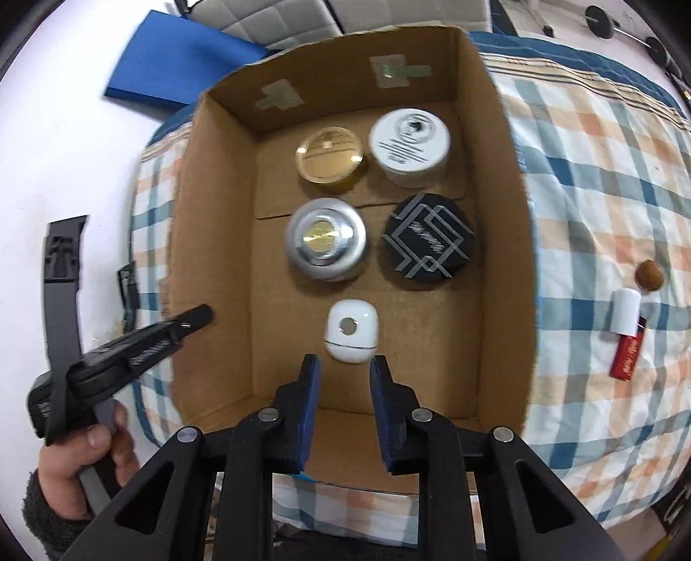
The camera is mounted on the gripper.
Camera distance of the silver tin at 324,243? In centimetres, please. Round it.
21
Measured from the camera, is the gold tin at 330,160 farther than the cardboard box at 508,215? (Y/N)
Y.
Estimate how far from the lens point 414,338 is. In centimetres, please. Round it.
24
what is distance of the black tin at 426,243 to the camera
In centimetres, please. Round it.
21
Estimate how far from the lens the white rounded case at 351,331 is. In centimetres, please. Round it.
23
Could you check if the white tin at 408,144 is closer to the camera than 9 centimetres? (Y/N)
N.
